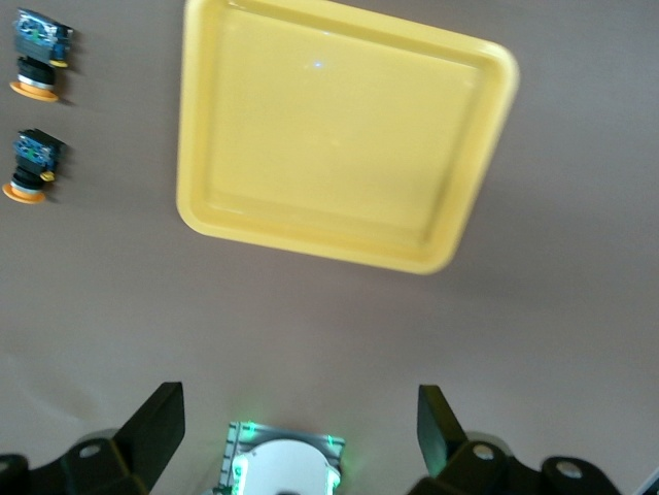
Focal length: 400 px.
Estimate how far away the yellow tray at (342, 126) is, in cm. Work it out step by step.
True span ≈ 33.6 cm
Edges: (181, 101), (488, 158)
Span in pixels = √((488 − 181)² + (158 − 101)²) = 312 px
Depth = focal length × true span ÷ span in pixels = 400 × 33.6 ÷ 312 = 43.1 cm
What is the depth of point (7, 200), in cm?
48.0
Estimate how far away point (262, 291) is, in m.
0.540
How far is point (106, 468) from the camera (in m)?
0.099
